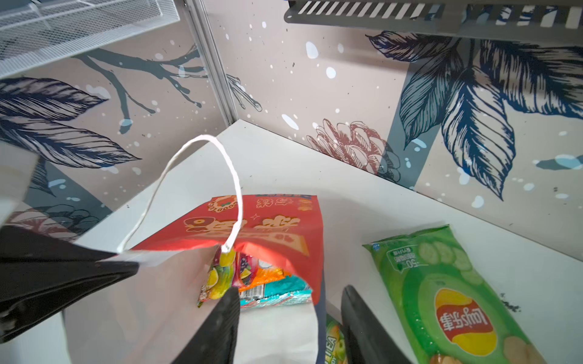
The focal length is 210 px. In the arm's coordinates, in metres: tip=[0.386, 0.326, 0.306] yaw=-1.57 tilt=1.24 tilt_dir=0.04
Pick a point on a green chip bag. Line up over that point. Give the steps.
Green chip bag: at (448, 302)
Going straight down, the gripper lands at: (308, 359)
Gap right in the picture ≈ 0.208 m
Gap up in the picture ≈ 0.054 m
Picture right, in the arm's axes = (cos(yaw), sin(yaw)) = (cos(-1.57), sin(-1.57)) = (0.001, -1.000)
Picture up, in the arm's axes = (-sin(yaw), cos(yaw)) = (1.000, 0.001)
Move = gap right × picture right + gap up × picture up = 0.208 × (0.001, -1.000) + 0.054 × (1.000, 0.001) = (0.054, -0.208) m
Goal = tip + move = (0.386, 0.326) + (0.054, -0.208) = (0.440, 0.118) m
Distance to move = √(0.054² + (-0.208)²) = 0.215 m
Lined up before moving (within 0.02 m)? 0.215 ≥ 0.02, so no
